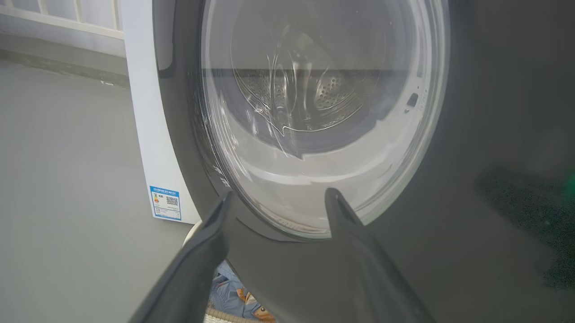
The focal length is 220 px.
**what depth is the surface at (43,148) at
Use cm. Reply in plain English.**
The camera's distance to the surface at (43,148) comes out to 67.1 cm.

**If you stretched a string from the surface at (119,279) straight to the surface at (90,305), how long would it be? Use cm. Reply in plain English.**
The distance separating the surface at (119,279) and the surface at (90,305) is roughly 6.1 cm.

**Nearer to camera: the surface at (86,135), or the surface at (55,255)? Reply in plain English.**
Of the two, the surface at (86,135) and the surface at (55,255), the one nearest the camera is the surface at (55,255).

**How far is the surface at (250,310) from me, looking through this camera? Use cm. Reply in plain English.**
The distance between the lens and the surface at (250,310) is 43.0 cm.

